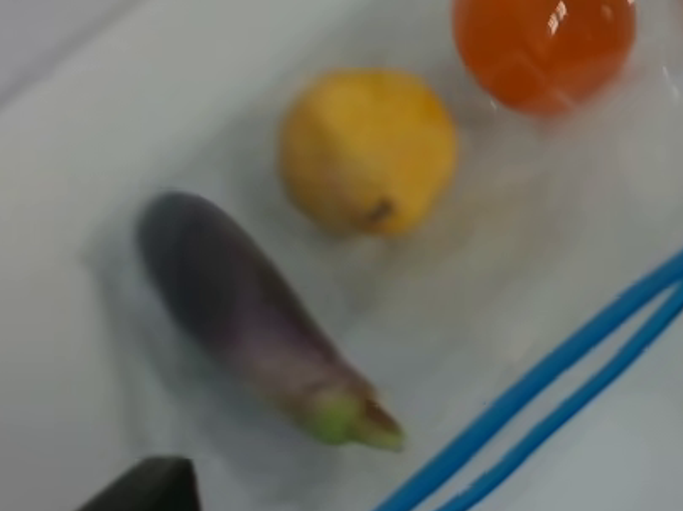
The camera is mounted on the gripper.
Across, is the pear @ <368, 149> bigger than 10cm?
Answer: No.
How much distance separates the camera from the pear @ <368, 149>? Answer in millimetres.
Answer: Approximately 388mm.
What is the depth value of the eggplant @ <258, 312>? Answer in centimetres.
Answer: 38.7cm from the camera.
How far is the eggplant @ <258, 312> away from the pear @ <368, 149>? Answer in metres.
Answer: I get 0.074m.
